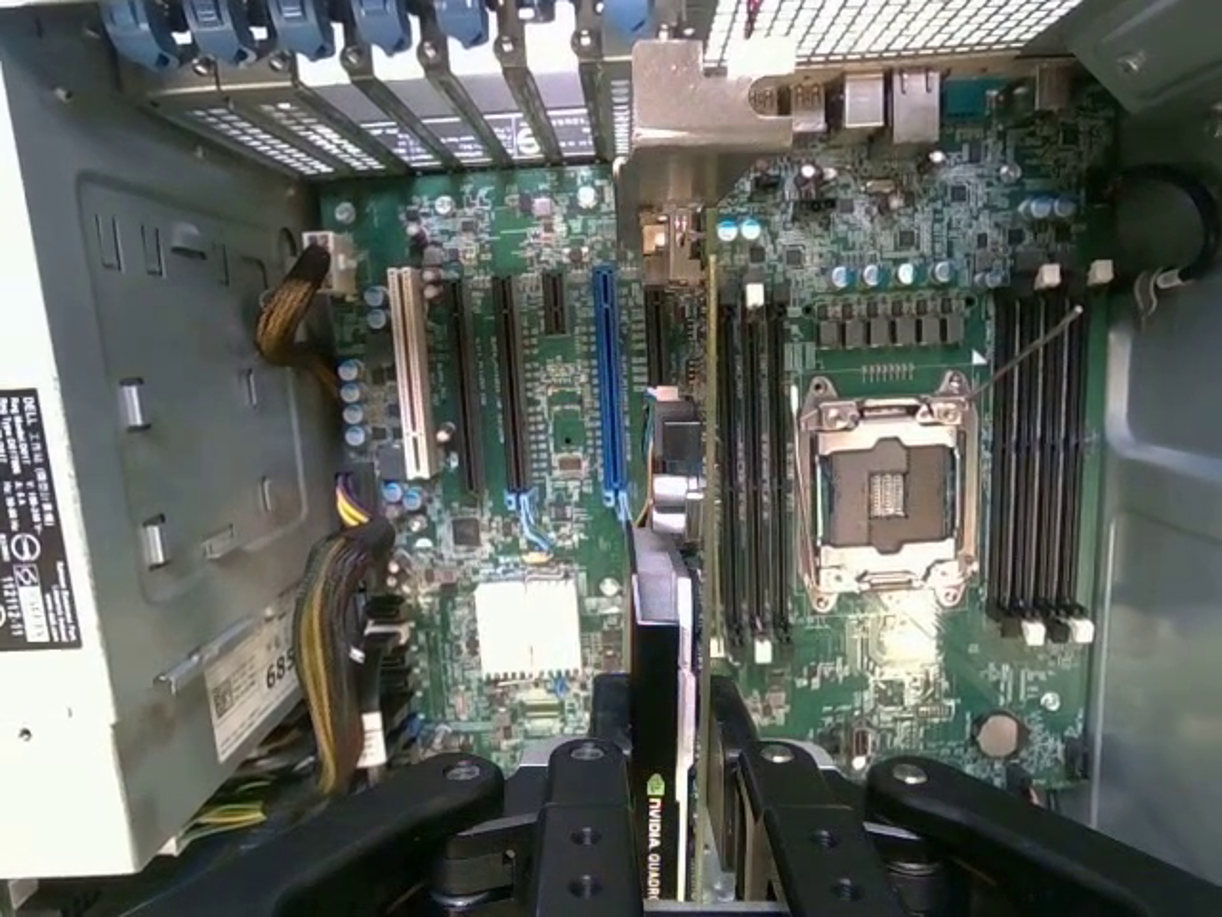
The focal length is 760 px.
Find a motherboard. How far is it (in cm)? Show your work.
Location: (884, 619)
Opposite edges: (344, 408), (1099, 437)
Apparent size = √((1099 - 344)² + (437 - 408)²) = 756 px
Actual size ≈ 31.7 cm
Distance = focal length × actual size / apparent size = 760 × 31.7 / 756 = 31.9 cm
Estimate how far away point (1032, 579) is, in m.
0.325
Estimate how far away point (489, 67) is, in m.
0.198
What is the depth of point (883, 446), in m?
0.315
